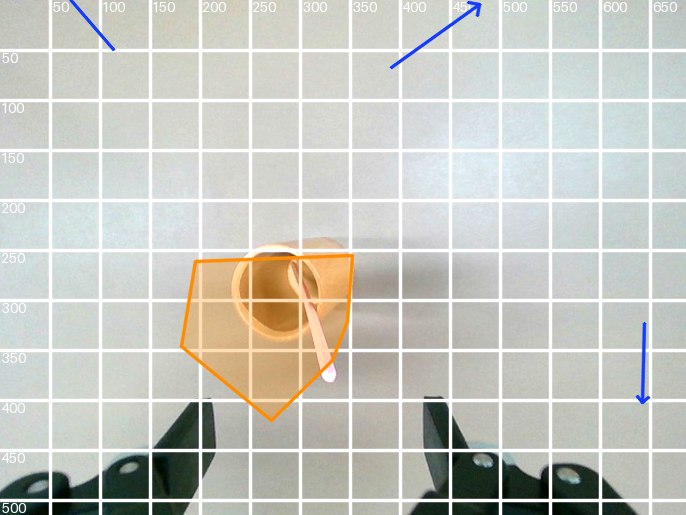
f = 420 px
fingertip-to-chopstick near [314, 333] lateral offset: left by 11 mm
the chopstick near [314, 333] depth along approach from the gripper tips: 149 mm
